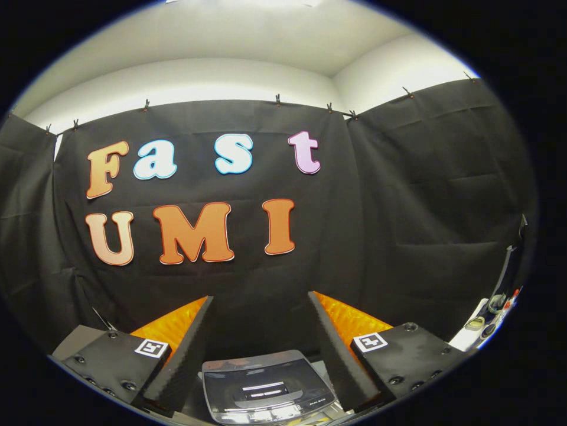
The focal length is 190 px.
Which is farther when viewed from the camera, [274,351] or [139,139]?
[274,351]

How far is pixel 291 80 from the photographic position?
129.9 centimetres

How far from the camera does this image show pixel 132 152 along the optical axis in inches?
30.01

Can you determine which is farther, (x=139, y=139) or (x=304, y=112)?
(x=304, y=112)

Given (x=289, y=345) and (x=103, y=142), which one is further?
(x=289, y=345)

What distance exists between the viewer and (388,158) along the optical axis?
1058 millimetres

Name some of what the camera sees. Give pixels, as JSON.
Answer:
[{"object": "thin upright stand", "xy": [504, 269]}, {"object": "washing machine", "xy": [266, 387]}]

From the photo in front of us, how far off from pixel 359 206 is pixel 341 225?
20.4 cm

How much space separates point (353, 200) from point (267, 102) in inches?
36.03

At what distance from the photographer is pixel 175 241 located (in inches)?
31.99

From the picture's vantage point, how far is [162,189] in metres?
0.814

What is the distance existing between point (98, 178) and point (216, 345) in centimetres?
129.9

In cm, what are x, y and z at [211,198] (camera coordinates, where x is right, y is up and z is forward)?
(-34.5, 8.3, 89.0)

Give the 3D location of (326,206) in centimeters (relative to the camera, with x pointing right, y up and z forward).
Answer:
(24.8, 4.6, 110.0)

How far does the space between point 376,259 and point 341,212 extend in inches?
16.01

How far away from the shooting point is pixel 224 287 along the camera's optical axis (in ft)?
2.855

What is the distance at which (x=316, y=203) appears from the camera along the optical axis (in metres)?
1.081

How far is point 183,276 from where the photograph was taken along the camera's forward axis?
0.812m
